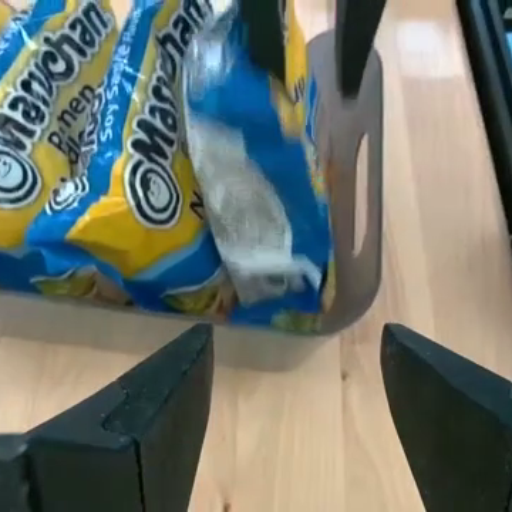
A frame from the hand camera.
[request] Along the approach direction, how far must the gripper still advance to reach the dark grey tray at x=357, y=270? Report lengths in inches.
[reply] 4.8 inches
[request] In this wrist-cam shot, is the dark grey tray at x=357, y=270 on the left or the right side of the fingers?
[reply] right
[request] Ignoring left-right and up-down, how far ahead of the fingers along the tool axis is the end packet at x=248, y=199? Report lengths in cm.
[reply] 2.9 centimetres
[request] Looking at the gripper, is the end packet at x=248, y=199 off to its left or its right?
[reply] left
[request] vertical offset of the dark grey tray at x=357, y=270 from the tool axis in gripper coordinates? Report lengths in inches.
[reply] down: 1.2 inches
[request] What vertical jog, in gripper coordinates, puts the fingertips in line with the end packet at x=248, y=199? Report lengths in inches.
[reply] up: 1.1 inches
